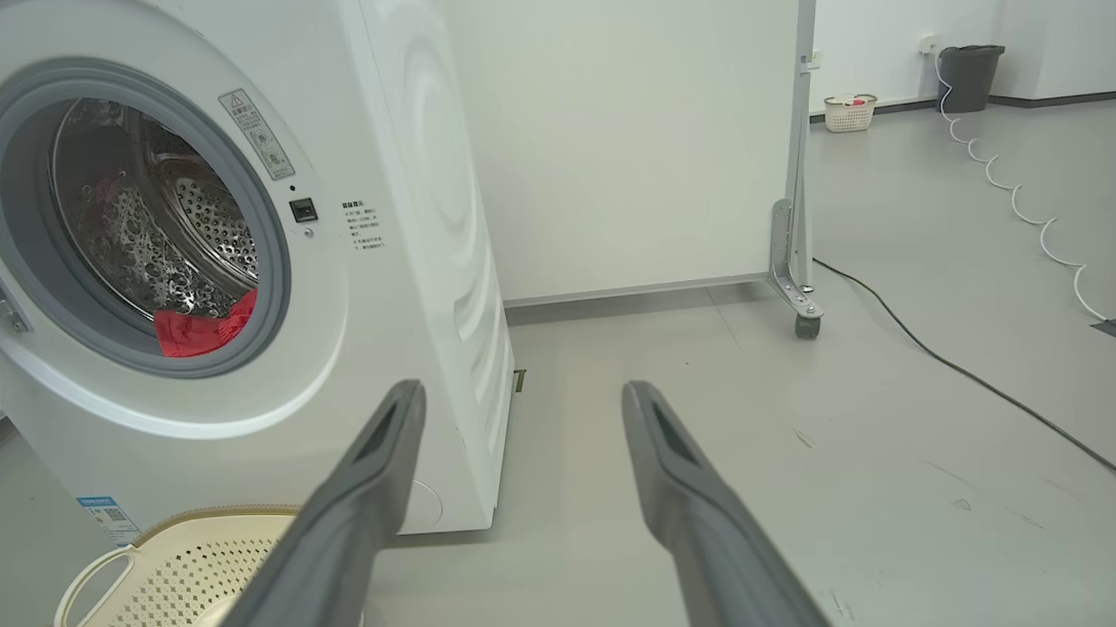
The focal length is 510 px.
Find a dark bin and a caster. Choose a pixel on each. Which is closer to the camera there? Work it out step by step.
Dark bin: pixel (967, 64), depth: about 207.9 cm
Caster: pixel (807, 325), depth: about 92.2 cm
Comparison: 92.2 < 207.9
Answer: caster
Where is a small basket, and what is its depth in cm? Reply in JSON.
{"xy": [848, 110], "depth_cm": 225.2}
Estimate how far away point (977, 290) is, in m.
0.966
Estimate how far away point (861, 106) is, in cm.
225.2
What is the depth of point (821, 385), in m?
0.815
